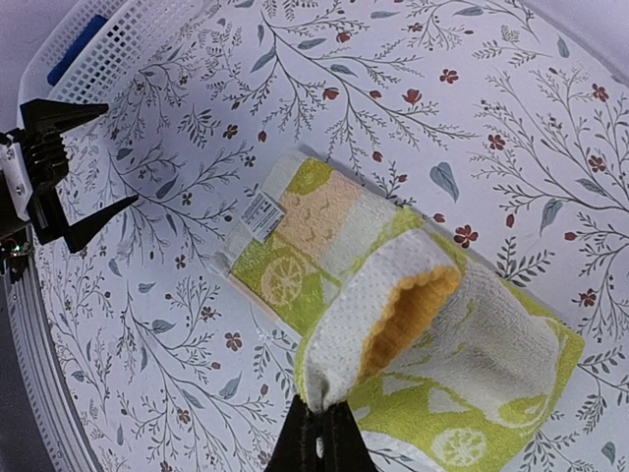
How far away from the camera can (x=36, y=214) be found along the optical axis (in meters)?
0.21

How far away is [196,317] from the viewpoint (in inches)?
11.06

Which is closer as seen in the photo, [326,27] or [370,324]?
[370,324]

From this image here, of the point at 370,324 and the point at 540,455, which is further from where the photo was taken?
the point at 540,455

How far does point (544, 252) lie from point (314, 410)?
20.8 centimetres

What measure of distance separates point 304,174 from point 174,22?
33.6 centimetres

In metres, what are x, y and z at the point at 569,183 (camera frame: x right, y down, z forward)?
(0.194, -0.038, 0.204)

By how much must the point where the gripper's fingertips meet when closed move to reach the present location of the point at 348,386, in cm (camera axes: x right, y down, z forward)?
(0.7, -1.1, -1.0)

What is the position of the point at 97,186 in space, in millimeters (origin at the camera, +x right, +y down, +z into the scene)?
(-289, -62, 376)

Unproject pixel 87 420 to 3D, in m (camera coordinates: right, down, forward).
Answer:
(-0.282, 0.231, 0.303)

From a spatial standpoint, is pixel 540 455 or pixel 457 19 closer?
pixel 540 455

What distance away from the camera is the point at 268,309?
0.844ft

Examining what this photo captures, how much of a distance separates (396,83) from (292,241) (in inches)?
6.50

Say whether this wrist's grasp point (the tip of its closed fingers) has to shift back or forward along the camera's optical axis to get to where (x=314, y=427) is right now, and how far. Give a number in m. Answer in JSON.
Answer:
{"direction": "back", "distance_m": 0.018}

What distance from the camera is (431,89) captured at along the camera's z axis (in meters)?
0.26

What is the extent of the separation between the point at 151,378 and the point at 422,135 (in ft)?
1.09

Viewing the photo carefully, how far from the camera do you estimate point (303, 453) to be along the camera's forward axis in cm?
6.2

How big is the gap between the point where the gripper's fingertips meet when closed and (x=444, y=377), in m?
0.12

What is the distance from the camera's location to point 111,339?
1.021 ft

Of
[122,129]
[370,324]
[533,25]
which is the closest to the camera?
[370,324]

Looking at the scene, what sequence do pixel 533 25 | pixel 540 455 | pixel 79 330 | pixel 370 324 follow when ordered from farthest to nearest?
pixel 79 330 > pixel 533 25 > pixel 540 455 > pixel 370 324

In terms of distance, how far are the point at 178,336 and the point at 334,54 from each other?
30.8 centimetres

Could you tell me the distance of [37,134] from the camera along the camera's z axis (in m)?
0.15

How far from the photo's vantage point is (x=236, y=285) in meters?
0.26

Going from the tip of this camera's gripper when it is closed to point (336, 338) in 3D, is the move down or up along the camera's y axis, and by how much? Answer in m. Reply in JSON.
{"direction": "up", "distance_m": 0.023}

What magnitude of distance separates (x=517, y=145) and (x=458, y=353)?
165mm

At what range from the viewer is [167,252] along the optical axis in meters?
0.31
